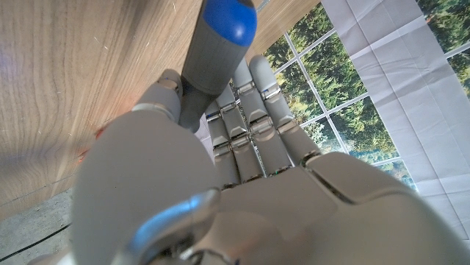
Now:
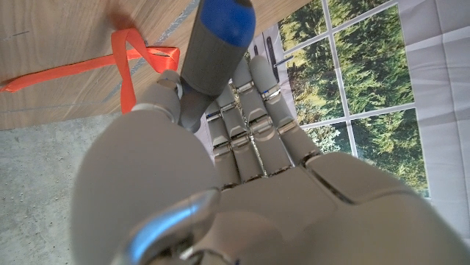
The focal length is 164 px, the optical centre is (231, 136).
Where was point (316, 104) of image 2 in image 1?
[301, 109]
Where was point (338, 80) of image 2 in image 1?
[312, 88]
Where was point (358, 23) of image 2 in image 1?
[315, 47]
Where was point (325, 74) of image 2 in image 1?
[301, 86]
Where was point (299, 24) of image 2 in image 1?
[274, 56]
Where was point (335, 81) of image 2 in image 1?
[310, 89]
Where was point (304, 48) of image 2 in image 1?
[281, 72]
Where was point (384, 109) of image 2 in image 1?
[349, 101]
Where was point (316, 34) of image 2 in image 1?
[287, 60]
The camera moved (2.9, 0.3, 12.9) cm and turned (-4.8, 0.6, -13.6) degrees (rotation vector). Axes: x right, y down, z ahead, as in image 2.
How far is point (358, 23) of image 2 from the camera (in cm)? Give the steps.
Match in image 1: (315, 47)
Lens distortion: small, but non-square pixels can throw off triangulation
Estimated depth ≈ 36.4 cm
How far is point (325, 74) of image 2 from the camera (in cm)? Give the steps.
Match in image 1: (301, 86)
Lens distortion: small, but non-square pixels can throw off triangulation
Estimated depth ≈ 41.4 cm
